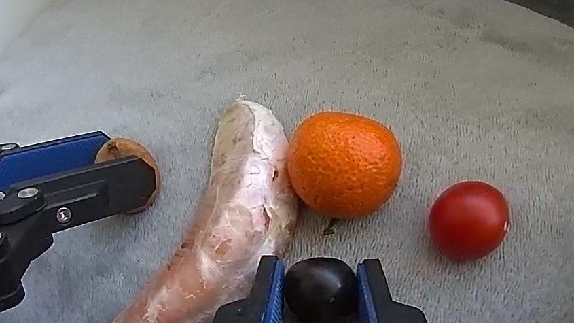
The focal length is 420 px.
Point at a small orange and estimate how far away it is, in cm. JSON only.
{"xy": [344, 163], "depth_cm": 12.4}
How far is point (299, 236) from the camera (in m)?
0.141
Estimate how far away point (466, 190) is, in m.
0.121
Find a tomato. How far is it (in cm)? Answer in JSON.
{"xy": [468, 215], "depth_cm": 11.7}
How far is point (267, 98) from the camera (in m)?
0.178
